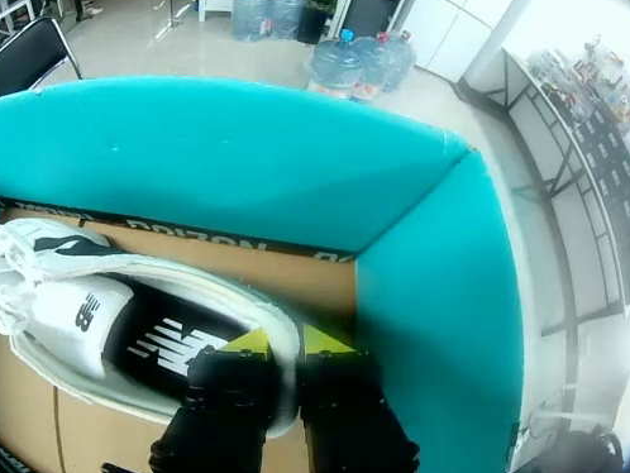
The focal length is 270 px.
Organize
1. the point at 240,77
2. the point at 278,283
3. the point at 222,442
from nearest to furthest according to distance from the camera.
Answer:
the point at 222,442, the point at 278,283, the point at 240,77

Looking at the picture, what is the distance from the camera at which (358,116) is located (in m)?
0.09

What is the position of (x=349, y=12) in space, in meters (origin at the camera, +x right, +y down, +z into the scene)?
(0.345, -1.846, 1.623)

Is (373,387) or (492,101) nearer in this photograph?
(373,387)

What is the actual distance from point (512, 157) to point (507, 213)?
830 millimetres

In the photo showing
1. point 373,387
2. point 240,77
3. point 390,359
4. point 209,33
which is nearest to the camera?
point 373,387

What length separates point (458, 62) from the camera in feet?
6.26

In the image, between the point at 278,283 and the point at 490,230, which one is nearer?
the point at 490,230

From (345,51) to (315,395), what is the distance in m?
1.46

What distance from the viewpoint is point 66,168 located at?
0.346 feet

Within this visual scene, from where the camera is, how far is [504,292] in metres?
0.08

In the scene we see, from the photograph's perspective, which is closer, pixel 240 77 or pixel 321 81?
pixel 321 81

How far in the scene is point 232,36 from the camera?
1548 millimetres

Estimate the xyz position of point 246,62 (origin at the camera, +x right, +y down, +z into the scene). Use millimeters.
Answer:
(-430, -1144, 1444)

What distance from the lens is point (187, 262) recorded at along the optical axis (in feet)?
0.62

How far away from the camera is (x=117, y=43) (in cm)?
129.3

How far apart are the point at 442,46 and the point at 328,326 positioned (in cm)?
265.5

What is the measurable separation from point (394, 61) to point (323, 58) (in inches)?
20.48

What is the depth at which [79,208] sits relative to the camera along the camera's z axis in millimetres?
149

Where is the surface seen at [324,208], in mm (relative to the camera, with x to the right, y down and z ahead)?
(5, -16, 151)

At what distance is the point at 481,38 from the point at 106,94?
9.355 ft

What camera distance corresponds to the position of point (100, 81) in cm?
6.5

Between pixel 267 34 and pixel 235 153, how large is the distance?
2144 millimetres
